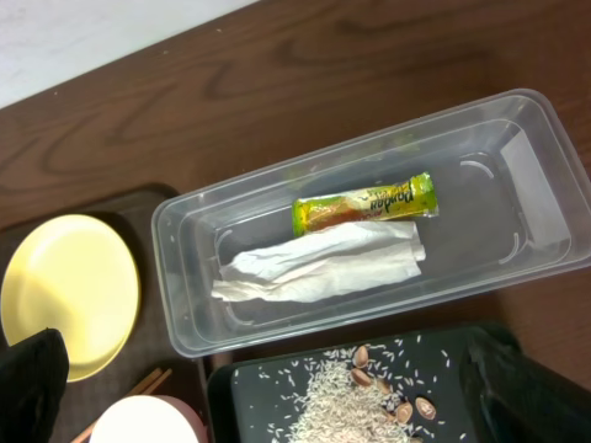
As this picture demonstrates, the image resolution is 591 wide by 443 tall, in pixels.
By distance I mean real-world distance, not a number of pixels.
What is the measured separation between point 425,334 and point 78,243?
393 millimetres

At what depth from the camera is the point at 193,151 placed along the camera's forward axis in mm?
450

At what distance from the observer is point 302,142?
0.427 metres

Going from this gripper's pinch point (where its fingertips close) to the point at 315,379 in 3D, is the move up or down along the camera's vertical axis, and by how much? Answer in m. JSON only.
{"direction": "down", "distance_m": 0.116}

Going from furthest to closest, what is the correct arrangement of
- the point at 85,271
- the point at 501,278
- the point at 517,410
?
the point at 85,271, the point at 501,278, the point at 517,410

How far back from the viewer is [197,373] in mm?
405

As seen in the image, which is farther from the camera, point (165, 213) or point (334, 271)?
point (334, 271)

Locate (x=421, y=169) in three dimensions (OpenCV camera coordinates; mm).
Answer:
(119, -50, 394)

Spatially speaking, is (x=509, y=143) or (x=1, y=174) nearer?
(x=509, y=143)

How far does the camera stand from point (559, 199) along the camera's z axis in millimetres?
312

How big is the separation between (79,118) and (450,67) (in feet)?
1.440

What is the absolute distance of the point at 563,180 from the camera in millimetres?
301

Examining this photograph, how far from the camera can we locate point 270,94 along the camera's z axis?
1.456 feet

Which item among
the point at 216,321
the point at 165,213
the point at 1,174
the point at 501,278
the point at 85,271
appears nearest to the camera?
the point at 165,213

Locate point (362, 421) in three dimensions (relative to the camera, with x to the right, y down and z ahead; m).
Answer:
(0.060, 0.182, 0.370)

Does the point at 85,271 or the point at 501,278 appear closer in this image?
the point at 501,278

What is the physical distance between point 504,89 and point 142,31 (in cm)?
40.2

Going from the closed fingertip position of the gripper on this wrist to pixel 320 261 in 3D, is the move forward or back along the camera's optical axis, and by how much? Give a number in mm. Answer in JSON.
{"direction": "forward", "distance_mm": 277}

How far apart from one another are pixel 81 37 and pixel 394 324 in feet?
1.531

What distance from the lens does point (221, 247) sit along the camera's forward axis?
1.369 ft

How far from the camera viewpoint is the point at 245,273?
1.286 feet

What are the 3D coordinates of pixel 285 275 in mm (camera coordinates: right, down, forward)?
(-11, 51, 380)

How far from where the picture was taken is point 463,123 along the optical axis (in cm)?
33.6

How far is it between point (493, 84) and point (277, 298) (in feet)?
0.962

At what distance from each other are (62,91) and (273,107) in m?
0.295

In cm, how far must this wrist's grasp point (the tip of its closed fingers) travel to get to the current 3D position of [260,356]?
32.3

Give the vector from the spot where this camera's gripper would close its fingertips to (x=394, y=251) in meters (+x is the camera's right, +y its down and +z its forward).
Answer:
(0.094, -0.008, 0.264)
